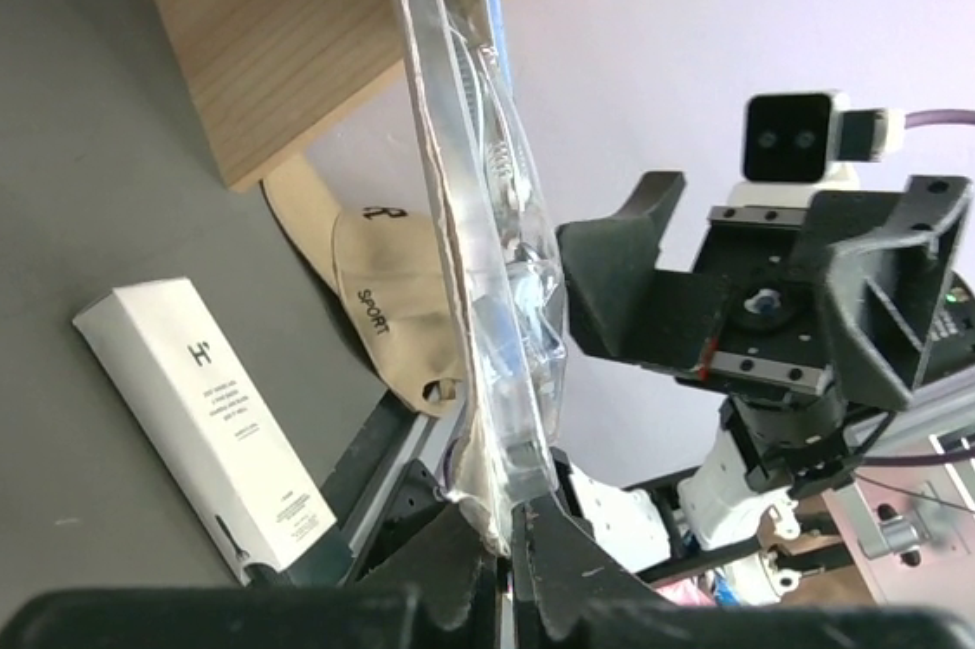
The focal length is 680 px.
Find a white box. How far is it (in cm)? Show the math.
Location: (153, 333)
Edge pixels: (122, 287), (297, 559)
Size in the image = sqrt((297 - 122)^2 + (559 - 287)^2) = 323 px
Physical size ≈ 16.5 cm
Depth = focal length * physical size / size in the image = 680 * 16.5 / 323 = 34.7 cm
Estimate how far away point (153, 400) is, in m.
0.342
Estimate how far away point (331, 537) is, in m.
0.394
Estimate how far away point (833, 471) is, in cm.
38.8
